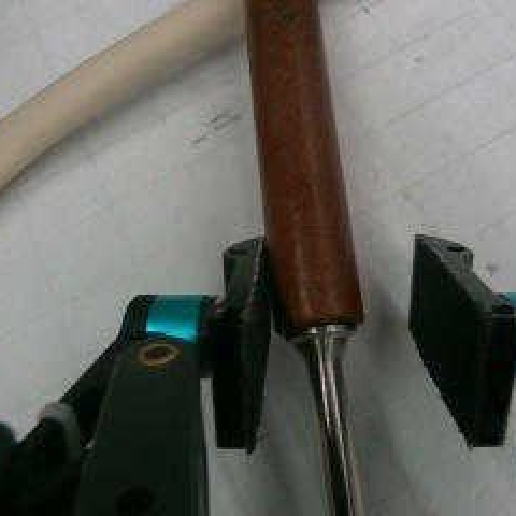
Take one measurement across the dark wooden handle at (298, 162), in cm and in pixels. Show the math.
Real size ≈ 1.5 cm
Endpoints: (261, 167), (337, 157)
Size in pixels = sqrt((337 - 261)^2 + (167 - 157)^2) = 77 px
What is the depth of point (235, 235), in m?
0.123
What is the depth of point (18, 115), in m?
0.127
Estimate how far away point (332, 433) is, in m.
0.075
